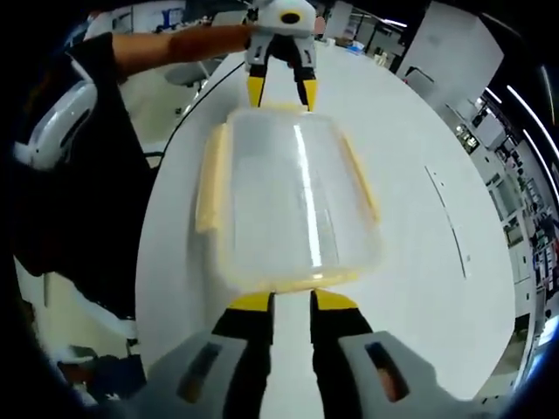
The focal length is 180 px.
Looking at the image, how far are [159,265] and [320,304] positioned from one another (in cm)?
19.3

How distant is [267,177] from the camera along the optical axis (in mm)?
259

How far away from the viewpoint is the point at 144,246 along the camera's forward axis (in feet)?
0.592

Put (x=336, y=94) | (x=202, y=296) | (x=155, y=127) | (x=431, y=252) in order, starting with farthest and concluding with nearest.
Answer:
1. (x=155, y=127)
2. (x=336, y=94)
3. (x=431, y=252)
4. (x=202, y=296)

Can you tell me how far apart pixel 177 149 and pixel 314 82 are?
0.242 meters

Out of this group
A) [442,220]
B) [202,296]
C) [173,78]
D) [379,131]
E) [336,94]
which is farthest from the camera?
[173,78]

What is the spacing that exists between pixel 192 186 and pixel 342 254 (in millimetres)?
223

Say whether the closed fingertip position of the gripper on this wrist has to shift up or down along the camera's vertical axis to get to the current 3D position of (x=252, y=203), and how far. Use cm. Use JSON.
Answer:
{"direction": "up", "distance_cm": 6.6}

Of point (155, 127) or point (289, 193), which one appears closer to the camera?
point (289, 193)

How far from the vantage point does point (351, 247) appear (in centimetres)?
22.8

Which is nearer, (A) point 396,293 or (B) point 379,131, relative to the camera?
(A) point 396,293

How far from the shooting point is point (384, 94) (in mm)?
577

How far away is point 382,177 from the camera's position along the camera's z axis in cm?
30.6

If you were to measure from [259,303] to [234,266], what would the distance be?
11.3 centimetres

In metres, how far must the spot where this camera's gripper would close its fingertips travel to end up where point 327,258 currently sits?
0.095

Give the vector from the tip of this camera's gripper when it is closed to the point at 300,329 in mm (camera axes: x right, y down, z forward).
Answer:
(2, 74, 45)

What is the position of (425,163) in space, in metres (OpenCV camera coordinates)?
(0.363, -0.128, 0.378)

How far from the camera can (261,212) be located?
0.232 metres

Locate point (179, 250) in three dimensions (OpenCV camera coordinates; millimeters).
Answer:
(-132, 46, 190)

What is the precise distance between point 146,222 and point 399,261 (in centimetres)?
36.6

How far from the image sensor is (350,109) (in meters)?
0.414

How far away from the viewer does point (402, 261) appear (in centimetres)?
23.2

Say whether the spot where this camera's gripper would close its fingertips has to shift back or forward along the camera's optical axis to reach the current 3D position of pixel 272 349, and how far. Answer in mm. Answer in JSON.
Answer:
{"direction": "forward", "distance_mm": 29}

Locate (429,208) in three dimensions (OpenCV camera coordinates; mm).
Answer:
(289, -8, 299)

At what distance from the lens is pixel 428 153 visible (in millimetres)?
414

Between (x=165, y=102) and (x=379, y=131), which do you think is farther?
(x=165, y=102)

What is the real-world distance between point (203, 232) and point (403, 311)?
0.291 metres
